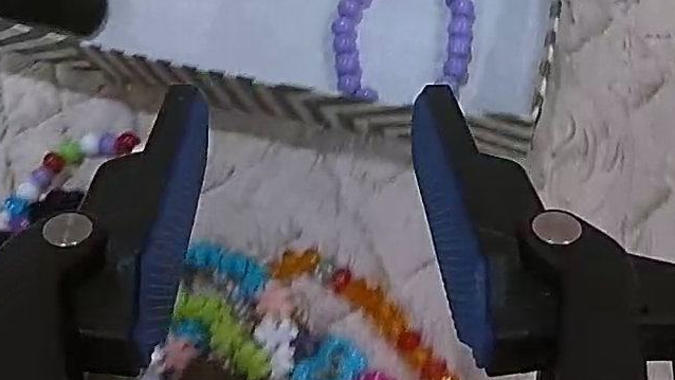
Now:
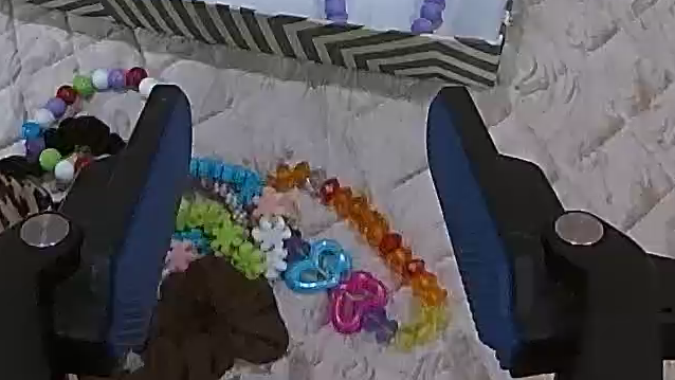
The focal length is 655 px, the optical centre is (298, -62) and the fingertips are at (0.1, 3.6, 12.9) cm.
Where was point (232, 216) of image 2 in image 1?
[232, 310]
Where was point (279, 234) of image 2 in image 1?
[285, 333]
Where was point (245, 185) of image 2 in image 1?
[247, 277]
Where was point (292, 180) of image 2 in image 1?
[299, 268]
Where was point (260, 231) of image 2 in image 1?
[263, 330]
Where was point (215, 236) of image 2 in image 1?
[214, 332]
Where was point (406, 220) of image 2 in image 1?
[426, 315]
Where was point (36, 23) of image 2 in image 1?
[23, 76]
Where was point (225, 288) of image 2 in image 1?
out of view
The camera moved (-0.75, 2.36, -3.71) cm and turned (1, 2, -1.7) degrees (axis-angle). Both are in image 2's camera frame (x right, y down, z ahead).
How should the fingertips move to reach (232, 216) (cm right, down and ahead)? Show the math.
In image 1: (232, 310)
Lens distortion: too large to triangulate
Depth ≈ 22.6 cm
Right of the camera ≈ -2.4 cm
Down from the camera ≈ 10.3 cm
Offset = (right, down, depth) - fingertips = (-2.4, 10.3, 22.6) - (0.1, 3.6, 12.9) = (-2.5, 6.7, 9.7) cm
Between the fingers? no
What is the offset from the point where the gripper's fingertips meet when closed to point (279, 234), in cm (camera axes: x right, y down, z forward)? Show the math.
In image 1: (285, 333)
Lens distortion: too large to triangulate
Depth ≈ 21.3 cm
Right of the camera ≈ -0.6 cm
Down from the camera ≈ 10.4 cm
Offset = (right, down, depth) - fingertips = (-0.6, 10.4, 21.3) - (0.1, 3.6, 12.9) = (-0.7, 6.8, 8.4) cm
Between the fingers? no
